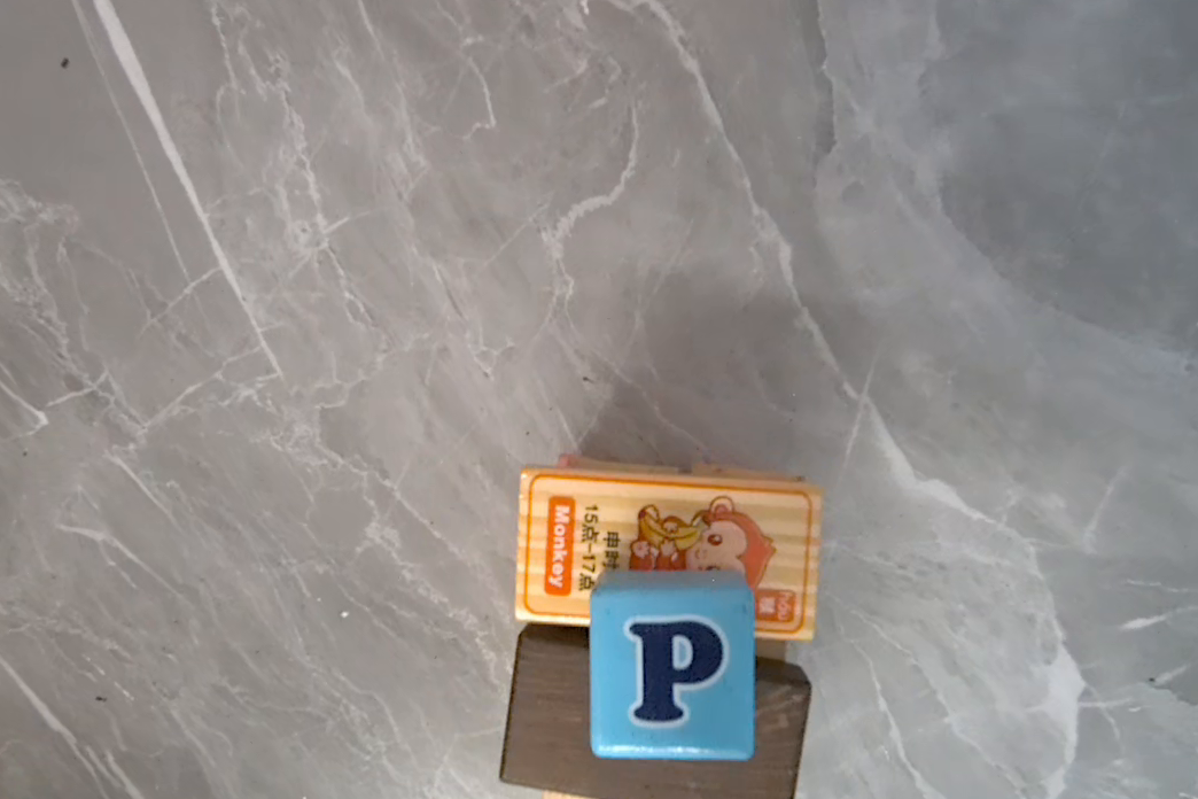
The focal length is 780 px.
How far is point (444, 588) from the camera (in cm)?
21.6
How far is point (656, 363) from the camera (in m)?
0.21
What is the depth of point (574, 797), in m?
0.17
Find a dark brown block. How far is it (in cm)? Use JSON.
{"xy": [729, 791], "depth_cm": 15.6}
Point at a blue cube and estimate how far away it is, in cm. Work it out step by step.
Pixel: (668, 623)
Edge pixels: (590, 665), (754, 665)
Apparent size = 754 - 590 = 164 px
Actual size ≈ 2.9 cm
Distance = focal length × actual size / apparent size = 780 × 2.9 / 164 = 13.8 cm
